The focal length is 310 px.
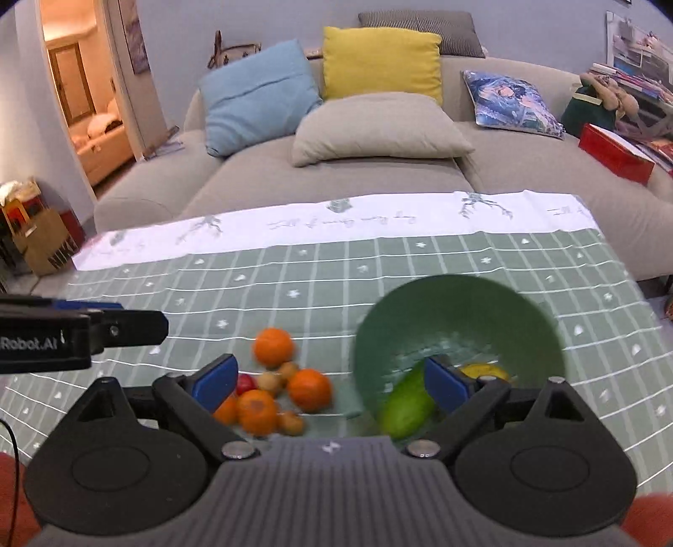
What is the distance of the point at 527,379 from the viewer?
26.4 centimetres

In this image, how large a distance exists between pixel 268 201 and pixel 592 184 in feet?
2.717

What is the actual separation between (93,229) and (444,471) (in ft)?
8.402

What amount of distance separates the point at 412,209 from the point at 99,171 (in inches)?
138.03

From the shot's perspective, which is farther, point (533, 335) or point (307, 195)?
point (307, 195)

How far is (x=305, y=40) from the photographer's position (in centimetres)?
107.2

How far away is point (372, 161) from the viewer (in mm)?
724

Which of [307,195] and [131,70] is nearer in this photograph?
[307,195]

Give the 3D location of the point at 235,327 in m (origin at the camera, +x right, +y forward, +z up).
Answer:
(-0.129, 0.403, -0.057)

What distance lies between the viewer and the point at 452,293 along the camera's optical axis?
317 mm

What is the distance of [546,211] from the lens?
514mm

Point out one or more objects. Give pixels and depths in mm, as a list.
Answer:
- cucumber (406, 403): 203 mm
- grey sofa (336, 177): 691 mm
- green colander (458, 319): 328 mm
- checked tablecloth (379, 261): 467 mm

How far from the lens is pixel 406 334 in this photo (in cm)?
33.2

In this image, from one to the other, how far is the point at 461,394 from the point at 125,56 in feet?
10.532

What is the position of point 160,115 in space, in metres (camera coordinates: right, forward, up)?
(-1.516, 2.194, 1.487)

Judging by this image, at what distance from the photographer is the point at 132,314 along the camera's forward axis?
125 mm

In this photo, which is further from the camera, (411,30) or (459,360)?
(411,30)

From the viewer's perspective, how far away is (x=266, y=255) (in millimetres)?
514
